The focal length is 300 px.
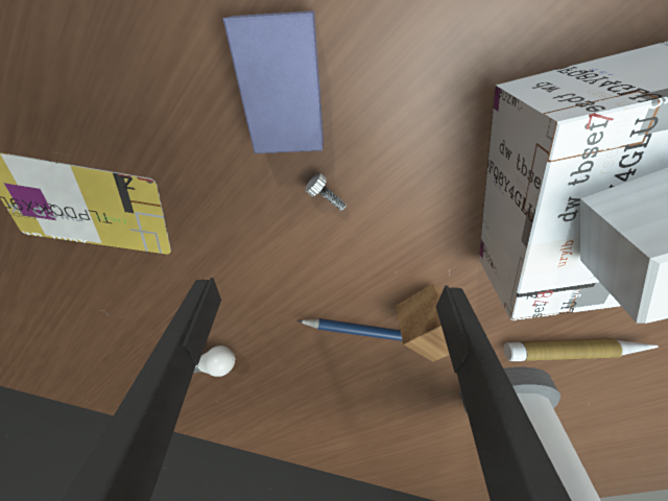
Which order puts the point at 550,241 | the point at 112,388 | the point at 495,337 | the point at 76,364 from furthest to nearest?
1. the point at 112,388
2. the point at 76,364
3. the point at 495,337
4. the point at 550,241

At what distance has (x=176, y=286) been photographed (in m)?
0.213

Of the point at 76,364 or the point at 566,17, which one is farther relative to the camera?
the point at 76,364

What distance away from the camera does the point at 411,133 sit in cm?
14.1

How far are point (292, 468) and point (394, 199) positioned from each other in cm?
64.5

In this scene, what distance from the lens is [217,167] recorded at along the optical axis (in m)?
0.153

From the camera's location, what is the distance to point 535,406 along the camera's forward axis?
0.887 ft

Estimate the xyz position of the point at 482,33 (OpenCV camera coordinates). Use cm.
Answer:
(5.8, -8.4, 11.6)

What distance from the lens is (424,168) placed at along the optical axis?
0.153m

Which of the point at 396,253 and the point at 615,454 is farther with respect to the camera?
the point at 615,454

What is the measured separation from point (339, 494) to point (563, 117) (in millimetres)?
790

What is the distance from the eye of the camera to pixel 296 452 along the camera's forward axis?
1.531ft

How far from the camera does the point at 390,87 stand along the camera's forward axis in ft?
0.421

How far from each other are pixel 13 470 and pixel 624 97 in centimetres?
61.7

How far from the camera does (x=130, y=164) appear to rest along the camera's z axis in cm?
15.2

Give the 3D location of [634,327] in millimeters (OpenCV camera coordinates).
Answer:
(244, 62, 243)

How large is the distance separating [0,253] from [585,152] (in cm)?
31.3
